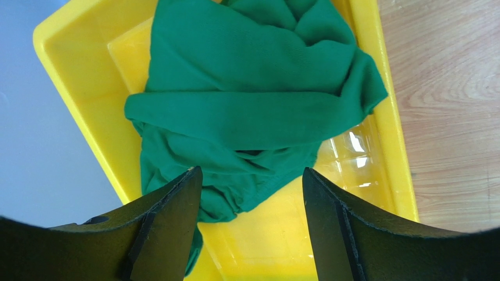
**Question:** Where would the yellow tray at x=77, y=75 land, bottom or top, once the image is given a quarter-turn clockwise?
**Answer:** top

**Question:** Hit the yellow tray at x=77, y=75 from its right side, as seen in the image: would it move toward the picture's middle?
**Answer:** no

